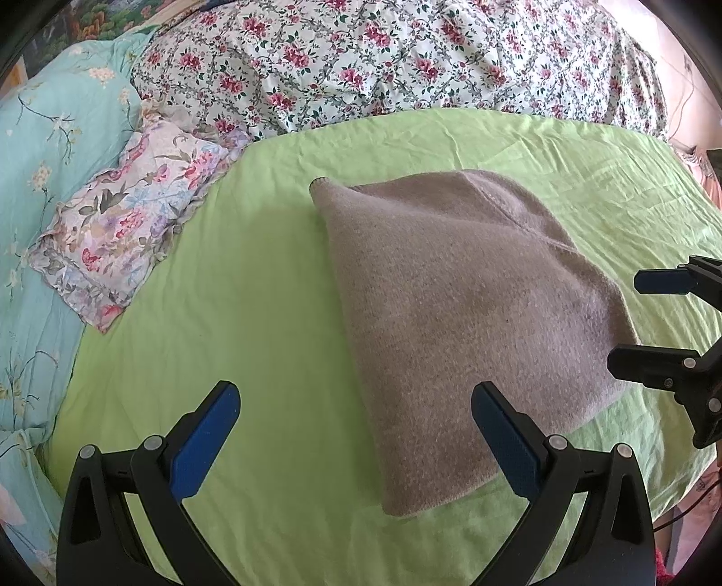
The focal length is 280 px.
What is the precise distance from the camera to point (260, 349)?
27.0 cm

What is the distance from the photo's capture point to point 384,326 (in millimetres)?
201

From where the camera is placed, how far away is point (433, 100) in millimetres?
476

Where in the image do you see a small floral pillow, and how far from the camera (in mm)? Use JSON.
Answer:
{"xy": [122, 235], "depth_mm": 343}

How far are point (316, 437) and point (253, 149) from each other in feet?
1.832

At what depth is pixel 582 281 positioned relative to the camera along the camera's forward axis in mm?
193

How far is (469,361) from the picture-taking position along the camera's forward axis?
0.182m

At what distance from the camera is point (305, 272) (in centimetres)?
31.6

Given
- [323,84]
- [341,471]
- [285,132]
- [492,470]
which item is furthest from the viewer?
[285,132]

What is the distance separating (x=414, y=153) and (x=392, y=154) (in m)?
0.037

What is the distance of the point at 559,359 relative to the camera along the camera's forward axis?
0.171 m

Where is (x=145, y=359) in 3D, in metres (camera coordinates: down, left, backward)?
(0.076, 0.283, -0.288)

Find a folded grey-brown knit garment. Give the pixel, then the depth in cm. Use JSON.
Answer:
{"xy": [465, 316], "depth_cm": 19.6}

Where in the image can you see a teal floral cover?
(45, 149)

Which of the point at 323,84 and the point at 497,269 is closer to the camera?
the point at 497,269

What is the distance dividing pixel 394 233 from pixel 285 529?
27.7cm

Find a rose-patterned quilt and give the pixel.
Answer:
(384, 59)

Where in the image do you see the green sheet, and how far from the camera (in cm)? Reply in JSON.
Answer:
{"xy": [235, 316], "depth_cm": 30.0}

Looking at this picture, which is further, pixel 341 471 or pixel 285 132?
pixel 285 132

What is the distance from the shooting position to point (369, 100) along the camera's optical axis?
486mm

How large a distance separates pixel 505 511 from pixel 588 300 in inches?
7.54

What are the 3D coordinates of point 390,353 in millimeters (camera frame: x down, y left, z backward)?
(35, -23, -191)
